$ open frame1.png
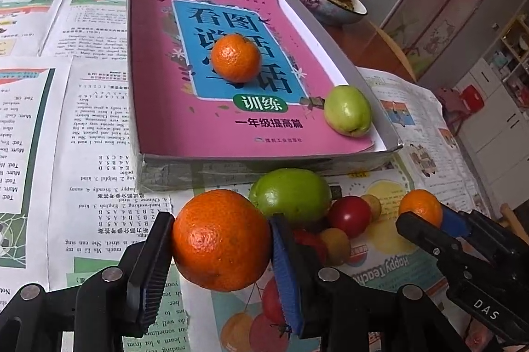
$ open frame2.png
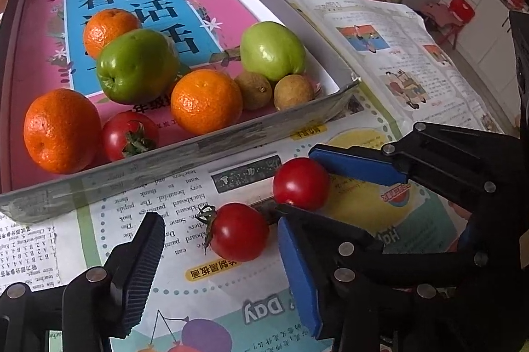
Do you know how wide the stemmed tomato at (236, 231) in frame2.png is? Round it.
~0.03 m.
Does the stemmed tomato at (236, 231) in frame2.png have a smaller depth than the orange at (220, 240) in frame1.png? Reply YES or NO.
NO.
